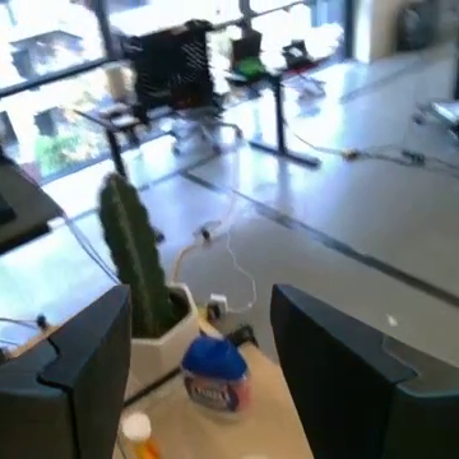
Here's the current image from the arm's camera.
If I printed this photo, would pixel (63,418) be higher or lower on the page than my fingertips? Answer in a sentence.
In the photo, pixel (63,418) appears lower than the fingertips.

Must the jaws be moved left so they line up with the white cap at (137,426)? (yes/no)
yes

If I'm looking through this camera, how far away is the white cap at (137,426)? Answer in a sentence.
The camera's distance to the white cap at (137,426) comes out to 15.6 in.

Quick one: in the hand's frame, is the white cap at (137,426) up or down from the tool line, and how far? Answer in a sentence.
The up/down offset of the white cap at (137,426) from the tool axis, in the tool frame, is 10.2 in down.

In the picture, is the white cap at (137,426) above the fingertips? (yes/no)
No.

